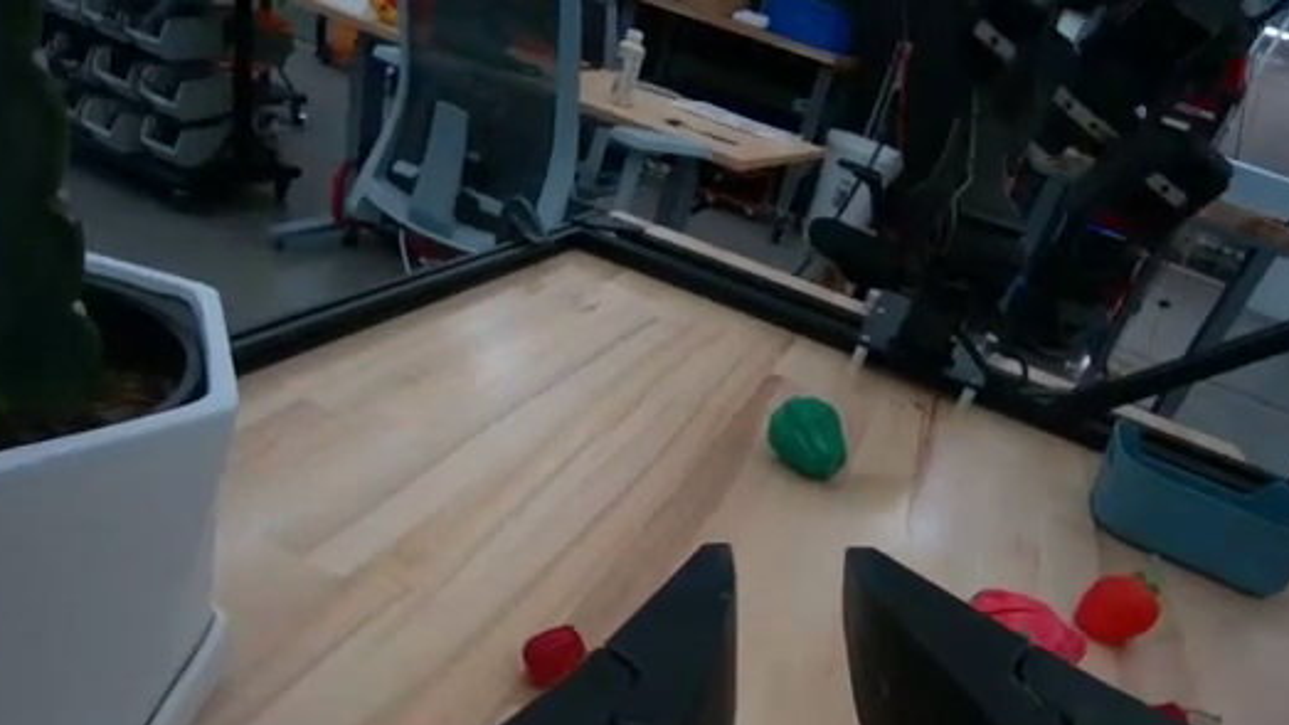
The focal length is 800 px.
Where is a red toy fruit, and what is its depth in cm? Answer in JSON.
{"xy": [1115, 615], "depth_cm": 46.5}
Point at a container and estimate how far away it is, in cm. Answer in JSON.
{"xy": [1245, 538], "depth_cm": 56.3}
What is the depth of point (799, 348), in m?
0.750
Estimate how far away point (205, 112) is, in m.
2.657
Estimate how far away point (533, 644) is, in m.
0.325
